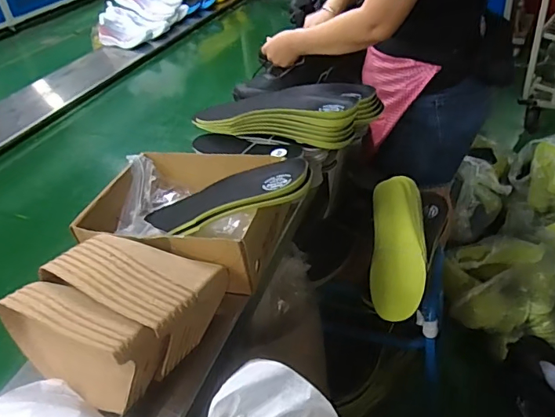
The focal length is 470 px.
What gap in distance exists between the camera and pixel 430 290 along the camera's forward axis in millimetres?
919

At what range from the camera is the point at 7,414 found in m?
0.486

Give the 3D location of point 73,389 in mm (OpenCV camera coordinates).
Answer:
(-238, 211, 549)

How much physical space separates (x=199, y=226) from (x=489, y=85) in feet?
2.303

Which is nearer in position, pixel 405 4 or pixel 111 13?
pixel 405 4

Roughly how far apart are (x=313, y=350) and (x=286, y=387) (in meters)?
0.589

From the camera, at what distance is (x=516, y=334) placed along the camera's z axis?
4.046ft

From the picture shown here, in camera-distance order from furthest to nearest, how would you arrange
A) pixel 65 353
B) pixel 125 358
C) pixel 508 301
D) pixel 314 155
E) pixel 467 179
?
pixel 467 179
pixel 508 301
pixel 314 155
pixel 65 353
pixel 125 358

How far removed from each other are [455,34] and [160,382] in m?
0.795

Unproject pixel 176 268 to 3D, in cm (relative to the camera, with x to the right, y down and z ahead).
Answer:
(-12.0, 7.1, 56.4)

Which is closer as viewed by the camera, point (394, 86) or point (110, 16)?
point (394, 86)

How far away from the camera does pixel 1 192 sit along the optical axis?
3.239 feet

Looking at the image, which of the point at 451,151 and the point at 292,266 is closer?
the point at 292,266

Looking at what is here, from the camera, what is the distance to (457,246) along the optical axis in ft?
5.158

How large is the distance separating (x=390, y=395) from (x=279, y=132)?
0.735 meters

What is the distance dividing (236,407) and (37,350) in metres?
0.379

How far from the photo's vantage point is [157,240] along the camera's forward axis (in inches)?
24.18

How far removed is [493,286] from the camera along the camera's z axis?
49.53 inches

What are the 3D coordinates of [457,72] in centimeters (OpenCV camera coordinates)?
(36.2, -27.3, 94.4)

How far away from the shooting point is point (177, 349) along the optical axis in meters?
0.547

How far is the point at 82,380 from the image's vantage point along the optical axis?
1.803ft

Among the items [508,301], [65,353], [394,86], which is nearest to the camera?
[65,353]

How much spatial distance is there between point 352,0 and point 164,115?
53.8cm
